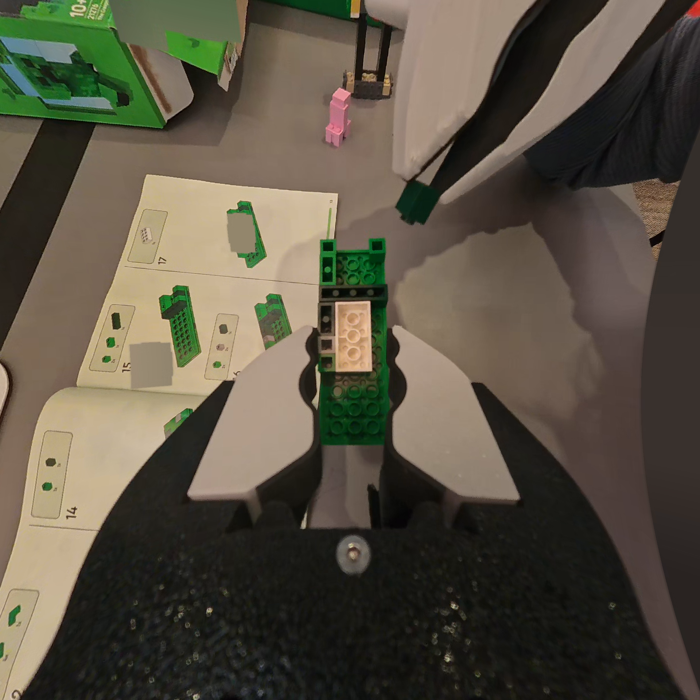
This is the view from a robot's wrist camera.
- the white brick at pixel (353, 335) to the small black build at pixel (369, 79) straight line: 34.3 cm
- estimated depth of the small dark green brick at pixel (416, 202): 8.9 cm
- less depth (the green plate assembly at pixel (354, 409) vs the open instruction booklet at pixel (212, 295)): The green plate assembly
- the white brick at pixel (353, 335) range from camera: 13.4 cm
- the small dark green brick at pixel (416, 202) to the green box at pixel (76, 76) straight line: 35.2 cm
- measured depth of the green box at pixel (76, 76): 24.8 cm
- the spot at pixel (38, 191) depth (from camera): 26.3 cm
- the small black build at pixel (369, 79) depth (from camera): 32.0 cm
